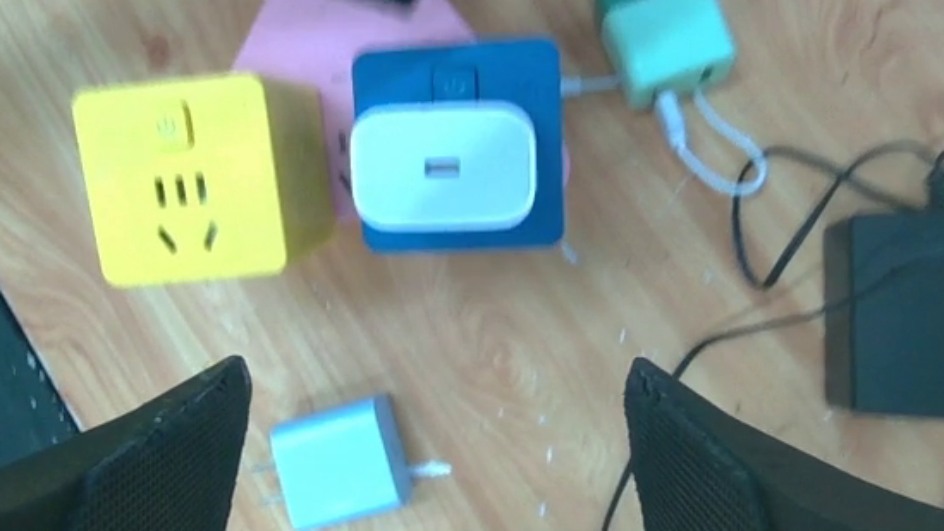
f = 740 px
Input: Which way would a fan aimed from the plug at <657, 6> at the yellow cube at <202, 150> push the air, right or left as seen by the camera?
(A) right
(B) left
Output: (B) left
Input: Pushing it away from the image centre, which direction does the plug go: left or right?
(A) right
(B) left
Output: (A) right
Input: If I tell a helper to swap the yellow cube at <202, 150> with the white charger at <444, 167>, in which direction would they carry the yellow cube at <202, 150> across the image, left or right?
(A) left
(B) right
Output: (B) right
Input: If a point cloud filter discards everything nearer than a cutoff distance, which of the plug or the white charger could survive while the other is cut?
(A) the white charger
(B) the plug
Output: (B) the plug
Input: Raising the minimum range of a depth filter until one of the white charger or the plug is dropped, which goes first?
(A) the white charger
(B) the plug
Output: (A) the white charger
